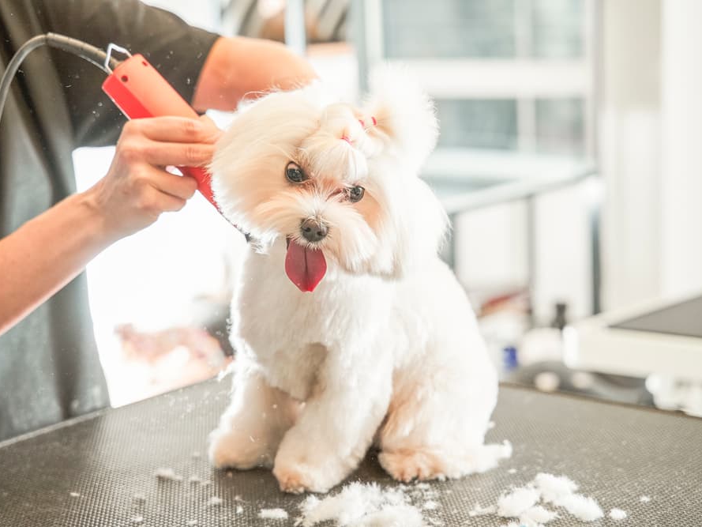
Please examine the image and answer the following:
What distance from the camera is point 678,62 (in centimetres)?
256

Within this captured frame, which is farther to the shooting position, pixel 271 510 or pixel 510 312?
pixel 510 312

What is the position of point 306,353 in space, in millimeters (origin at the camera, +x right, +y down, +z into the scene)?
(-37, 76, 754)

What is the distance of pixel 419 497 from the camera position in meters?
0.74

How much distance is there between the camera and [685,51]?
253cm

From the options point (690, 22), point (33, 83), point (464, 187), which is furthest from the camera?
point (464, 187)

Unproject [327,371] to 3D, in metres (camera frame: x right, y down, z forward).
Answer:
(-0.02, 0.09, 0.76)

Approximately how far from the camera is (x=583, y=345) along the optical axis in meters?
1.37

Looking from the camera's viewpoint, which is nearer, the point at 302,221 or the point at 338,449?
the point at 302,221

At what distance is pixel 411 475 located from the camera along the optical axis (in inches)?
30.6

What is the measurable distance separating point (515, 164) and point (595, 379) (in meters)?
1.49

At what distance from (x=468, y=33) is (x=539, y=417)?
9.66 ft

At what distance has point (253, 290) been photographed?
29.2 inches

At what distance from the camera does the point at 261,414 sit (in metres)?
0.81

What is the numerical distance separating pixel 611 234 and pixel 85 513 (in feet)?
8.27

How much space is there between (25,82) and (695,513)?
635mm

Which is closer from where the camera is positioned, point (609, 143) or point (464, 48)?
point (609, 143)

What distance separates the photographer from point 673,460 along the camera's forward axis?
81 cm

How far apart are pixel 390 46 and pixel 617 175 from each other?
3.34 ft

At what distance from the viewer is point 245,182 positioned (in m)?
0.64

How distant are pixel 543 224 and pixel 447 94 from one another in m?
0.65

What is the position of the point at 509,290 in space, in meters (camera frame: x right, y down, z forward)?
(0.52, 0.09, 2.95)

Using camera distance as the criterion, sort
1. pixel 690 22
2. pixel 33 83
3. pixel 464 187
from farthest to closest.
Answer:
pixel 464 187, pixel 690 22, pixel 33 83
